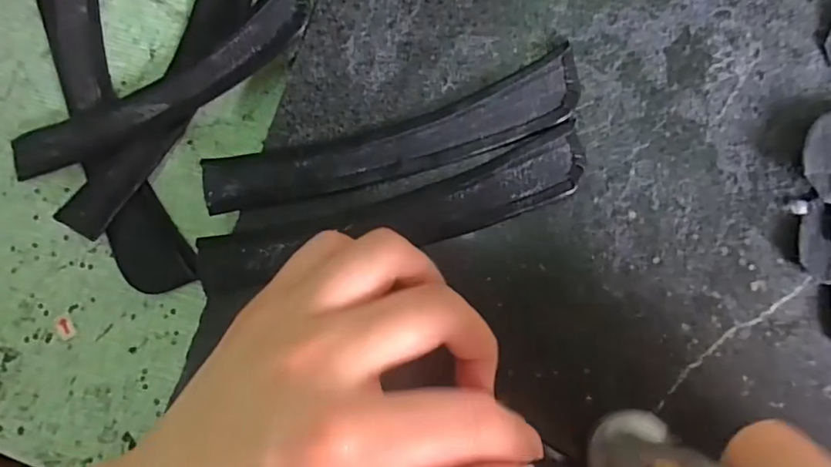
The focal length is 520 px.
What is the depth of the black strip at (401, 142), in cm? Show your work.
Endpoints: (205, 202), (576, 81)
Actual size ≈ 15.7 cm
Size in pixels = √((576 − 205)² + (202 − 81)²) = 390 px
Distance from the camera = focal length × actual size ÷ size in pixels = 520 × 15.7 ÷ 390 = 20.9 cm
